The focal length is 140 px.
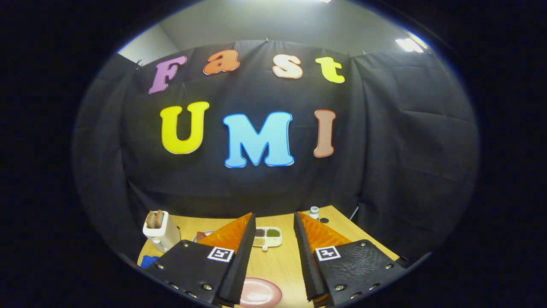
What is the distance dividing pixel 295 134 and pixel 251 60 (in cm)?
60.0

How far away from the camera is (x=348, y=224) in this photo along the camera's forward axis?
0.666 m

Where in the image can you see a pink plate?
(259, 294)

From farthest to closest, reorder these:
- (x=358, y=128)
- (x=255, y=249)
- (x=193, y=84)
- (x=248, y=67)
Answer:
(x=358, y=128)
(x=248, y=67)
(x=193, y=84)
(x=255, y=249)

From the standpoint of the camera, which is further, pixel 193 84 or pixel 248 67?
pixel 248 67

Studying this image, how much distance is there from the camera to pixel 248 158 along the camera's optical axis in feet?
2.377

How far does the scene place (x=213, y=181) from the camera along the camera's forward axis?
27.52 inches

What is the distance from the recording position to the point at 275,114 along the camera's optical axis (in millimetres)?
721

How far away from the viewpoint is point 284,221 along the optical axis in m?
0.755

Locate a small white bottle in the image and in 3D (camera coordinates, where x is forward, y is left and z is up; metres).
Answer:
(314, 212), at (0.563, -0.165, -0.267)

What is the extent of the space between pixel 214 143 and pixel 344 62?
46.74 inches

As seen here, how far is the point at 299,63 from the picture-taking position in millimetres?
705

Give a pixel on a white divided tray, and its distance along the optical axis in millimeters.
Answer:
[268,237], 582 millimeters

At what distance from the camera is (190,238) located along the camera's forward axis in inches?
19.79

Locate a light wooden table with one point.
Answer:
(273, 265)

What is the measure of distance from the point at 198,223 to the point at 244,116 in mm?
749

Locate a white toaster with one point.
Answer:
[162, 232]

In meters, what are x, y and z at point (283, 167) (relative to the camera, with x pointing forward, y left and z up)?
(0.775, -0.035, -0.047)

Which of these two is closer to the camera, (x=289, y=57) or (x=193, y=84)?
(x=193, y=84)

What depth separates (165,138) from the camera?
0.592m

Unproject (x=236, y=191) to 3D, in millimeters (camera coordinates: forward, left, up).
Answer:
(735, 225, -205)

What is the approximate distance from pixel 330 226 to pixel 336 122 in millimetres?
729
